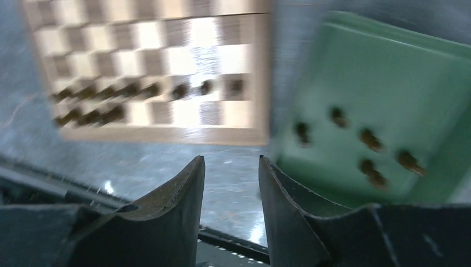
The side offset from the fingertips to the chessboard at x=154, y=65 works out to 3.5 inches to the left.
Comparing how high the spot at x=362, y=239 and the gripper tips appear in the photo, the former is lower.
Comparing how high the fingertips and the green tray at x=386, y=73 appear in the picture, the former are lower.
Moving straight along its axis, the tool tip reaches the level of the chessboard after 6.0 inches.
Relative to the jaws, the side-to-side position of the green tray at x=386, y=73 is 6.7 inches to the right.
